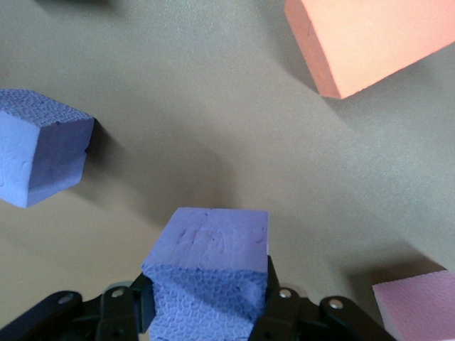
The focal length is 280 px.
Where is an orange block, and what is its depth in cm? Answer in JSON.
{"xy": [354, 42], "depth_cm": 12.9}
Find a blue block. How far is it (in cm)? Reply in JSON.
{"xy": [45, 134], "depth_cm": 16.9}
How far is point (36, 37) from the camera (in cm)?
20.4
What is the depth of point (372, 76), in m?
0.13
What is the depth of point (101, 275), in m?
0.26
